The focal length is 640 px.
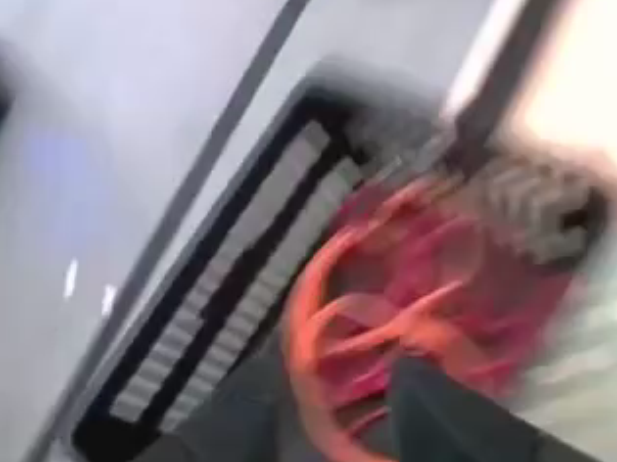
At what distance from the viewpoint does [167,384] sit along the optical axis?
219 mm

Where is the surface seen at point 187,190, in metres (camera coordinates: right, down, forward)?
(-0.323, -0.105, 1.681)

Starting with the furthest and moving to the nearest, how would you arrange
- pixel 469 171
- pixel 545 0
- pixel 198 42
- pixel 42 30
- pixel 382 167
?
pixel 42 30 → pixel 198 42 → pixel 545 0 → pixel 382 167 → pixel 469 171

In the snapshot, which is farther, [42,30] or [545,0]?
[42,30]

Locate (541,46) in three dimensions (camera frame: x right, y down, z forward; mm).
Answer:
(149, -118, 424)

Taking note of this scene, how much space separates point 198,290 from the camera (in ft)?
0.699

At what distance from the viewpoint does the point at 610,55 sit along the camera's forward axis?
401mm

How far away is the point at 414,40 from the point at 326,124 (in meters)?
1.431

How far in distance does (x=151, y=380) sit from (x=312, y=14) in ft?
5.454

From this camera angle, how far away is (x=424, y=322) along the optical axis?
21.3 centimetres

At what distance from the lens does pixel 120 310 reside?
161.0 centimetres

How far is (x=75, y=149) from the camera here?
1.949 m

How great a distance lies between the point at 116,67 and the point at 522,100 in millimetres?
1821

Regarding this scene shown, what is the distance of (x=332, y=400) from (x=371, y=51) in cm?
148.5

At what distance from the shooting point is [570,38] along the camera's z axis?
417mm

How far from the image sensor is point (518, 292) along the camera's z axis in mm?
202

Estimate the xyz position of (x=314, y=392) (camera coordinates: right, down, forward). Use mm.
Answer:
(2, 58, 223)

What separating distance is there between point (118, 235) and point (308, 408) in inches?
62.50

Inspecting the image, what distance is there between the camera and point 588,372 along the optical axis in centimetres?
33.3

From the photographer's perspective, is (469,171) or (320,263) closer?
(469,171)

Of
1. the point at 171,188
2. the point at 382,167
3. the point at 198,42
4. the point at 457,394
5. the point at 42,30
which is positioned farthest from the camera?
the point at 42,30

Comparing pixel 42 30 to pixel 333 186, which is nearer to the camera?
pixel 333 186
